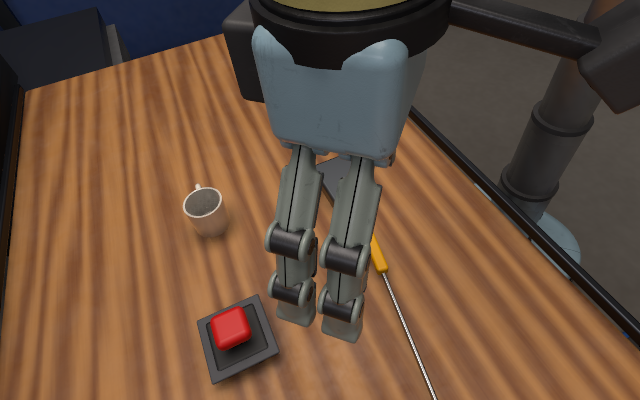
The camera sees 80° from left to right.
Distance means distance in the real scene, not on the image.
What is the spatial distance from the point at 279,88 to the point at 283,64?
0.010 metres

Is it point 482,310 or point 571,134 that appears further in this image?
point 571,134

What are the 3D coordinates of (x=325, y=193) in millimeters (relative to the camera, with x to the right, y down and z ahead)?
(11, -14, 796)

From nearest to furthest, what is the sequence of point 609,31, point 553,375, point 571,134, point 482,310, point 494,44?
point 609,31, point 553,375, point 482,310, point 571,134, point 494,44

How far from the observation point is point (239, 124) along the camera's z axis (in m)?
0.994

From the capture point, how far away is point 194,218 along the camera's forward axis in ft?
2.352

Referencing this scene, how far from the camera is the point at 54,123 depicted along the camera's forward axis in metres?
1.066

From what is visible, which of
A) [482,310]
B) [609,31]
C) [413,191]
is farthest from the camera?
[413,191]

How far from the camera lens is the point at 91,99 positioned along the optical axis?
1126 millimetres

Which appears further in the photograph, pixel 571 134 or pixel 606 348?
pixel 571 134

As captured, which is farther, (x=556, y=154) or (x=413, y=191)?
(x=556, y=154)

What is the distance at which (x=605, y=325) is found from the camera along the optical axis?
1.972 ft

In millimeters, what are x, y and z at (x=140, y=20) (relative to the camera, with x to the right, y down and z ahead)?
(-1321, -1321, 2803)

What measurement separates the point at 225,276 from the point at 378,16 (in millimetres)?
665

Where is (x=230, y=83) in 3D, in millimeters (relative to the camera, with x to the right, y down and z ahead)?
(-263, -342, 1118)

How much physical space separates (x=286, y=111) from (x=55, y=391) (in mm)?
709

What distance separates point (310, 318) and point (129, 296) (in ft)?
2.047

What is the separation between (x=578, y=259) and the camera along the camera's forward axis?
1327mm

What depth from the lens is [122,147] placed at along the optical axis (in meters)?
0.975

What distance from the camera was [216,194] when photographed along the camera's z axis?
76.2cm

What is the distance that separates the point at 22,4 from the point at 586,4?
3.999 metres

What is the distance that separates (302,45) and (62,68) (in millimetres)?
1673

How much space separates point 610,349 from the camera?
579 mm
